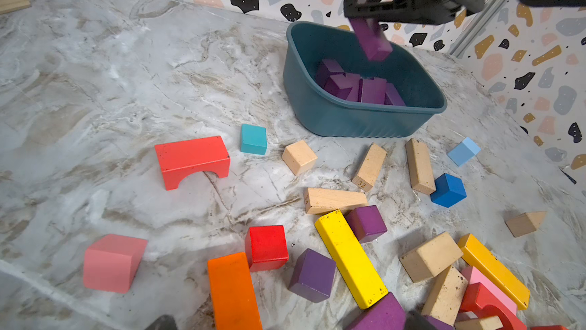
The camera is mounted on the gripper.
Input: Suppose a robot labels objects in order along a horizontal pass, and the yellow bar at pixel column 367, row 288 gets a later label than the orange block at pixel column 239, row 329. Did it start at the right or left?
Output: left
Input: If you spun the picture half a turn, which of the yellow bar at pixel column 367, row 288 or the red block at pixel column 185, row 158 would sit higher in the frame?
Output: the yellow bar
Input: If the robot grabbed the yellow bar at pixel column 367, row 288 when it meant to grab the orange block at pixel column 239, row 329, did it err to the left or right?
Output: right
